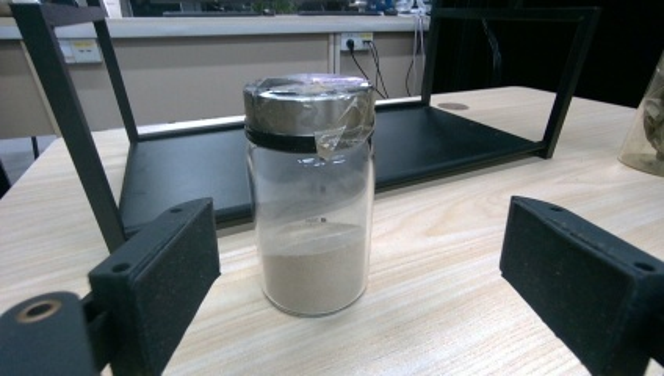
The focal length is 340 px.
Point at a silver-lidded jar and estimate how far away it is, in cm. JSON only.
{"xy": [310, 191], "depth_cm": 13.4}
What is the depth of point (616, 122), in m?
0.467
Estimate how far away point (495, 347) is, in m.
0.151
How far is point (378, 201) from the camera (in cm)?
27.0
